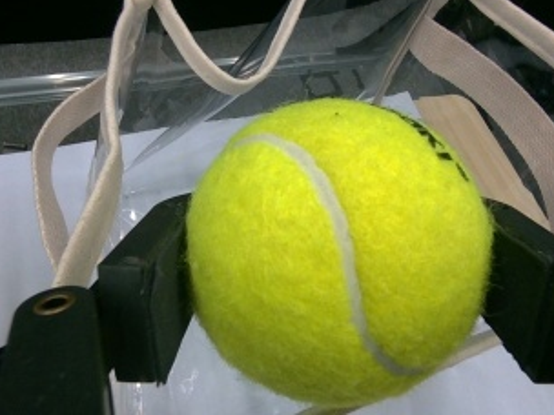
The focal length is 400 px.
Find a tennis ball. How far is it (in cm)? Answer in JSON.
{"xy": [338, 219], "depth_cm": 6.4}
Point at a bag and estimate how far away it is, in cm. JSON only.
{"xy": [427, 46], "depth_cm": 24.3}
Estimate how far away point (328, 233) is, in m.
0.06
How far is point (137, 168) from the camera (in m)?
0.35
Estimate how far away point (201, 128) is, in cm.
38.3
